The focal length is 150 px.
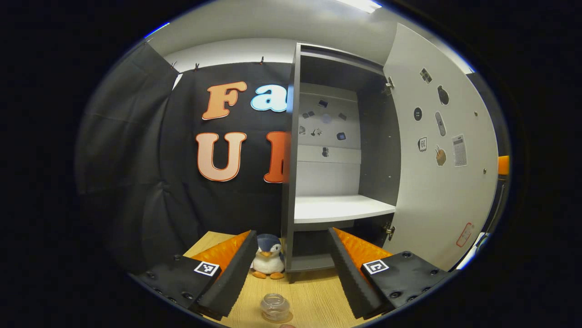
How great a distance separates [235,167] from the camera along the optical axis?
0.729 metres

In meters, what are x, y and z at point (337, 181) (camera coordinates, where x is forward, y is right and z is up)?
(0.616, 0.212, -0.079)

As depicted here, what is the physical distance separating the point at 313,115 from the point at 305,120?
0.052 metres

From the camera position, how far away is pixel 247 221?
736 mm

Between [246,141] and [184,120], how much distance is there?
19.22 inches

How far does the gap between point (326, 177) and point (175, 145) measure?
0.906m

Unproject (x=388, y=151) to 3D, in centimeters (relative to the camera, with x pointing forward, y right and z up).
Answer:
(43.3, 35.2, 6.0)

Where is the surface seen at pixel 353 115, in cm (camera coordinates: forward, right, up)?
(63.1, 31.8, 28.9)

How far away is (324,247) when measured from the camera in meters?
0.456

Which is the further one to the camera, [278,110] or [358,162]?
[278,110]

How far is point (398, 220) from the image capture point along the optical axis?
0.333 metres

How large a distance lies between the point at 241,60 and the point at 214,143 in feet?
2.479

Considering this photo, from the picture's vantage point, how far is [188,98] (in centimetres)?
71.4

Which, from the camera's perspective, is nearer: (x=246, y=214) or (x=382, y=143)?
(x=382, y=143)

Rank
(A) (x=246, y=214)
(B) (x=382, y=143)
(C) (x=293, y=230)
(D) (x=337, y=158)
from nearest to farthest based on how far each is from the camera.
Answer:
(C) (x=293, y=230) → (B) (x=382, y=143) → (D) (x=337, y=158) → (A) (x=246, y=214)

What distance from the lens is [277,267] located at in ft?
1.305

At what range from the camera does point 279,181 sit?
0.729 meters

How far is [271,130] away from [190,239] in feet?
3.182

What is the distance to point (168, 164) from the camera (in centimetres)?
66.2

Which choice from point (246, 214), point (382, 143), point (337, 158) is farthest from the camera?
point (246, 214)

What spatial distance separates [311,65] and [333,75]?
0.127 meters

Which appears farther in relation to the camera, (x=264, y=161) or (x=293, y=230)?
(x=264, y=161)

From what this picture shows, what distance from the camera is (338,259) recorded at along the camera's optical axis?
0.306 feet
